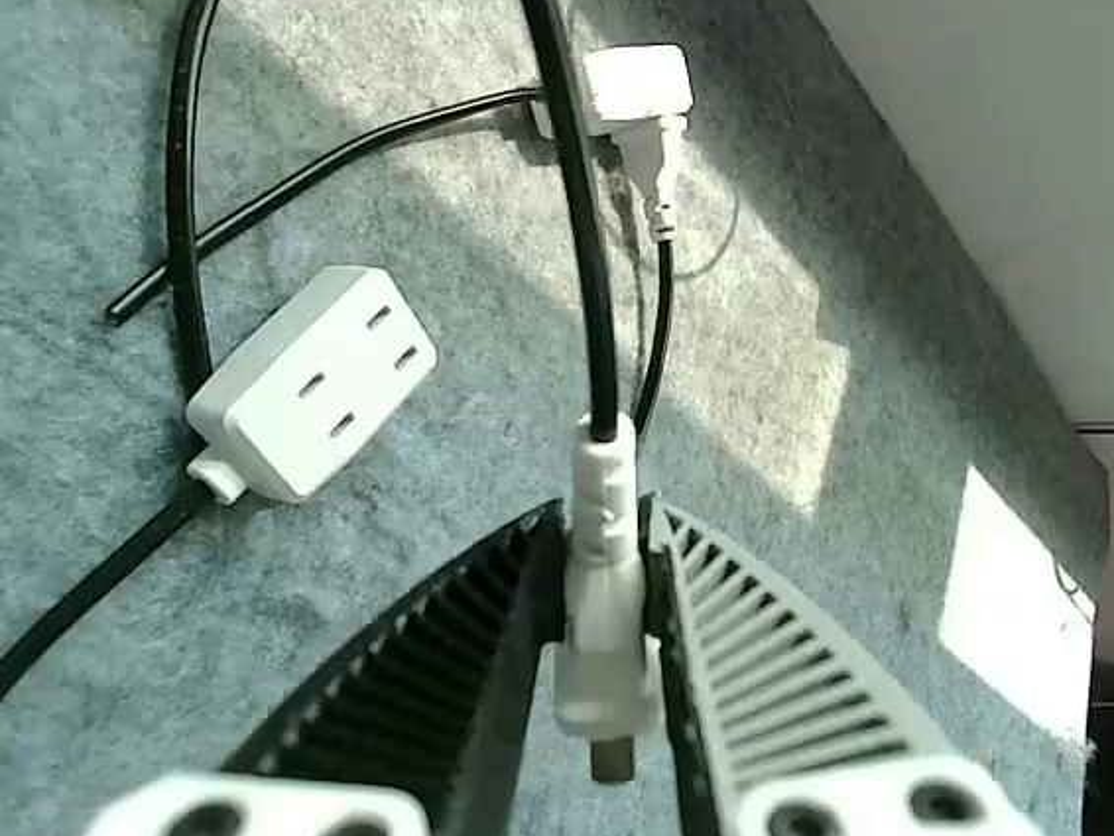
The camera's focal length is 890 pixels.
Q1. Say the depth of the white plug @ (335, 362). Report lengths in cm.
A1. Roughly 19.5cm from the viewpoint.

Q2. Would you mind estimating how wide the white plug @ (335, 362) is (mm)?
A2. Roughly 34mm.

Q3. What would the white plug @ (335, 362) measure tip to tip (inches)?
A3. Maybe 2.3in.

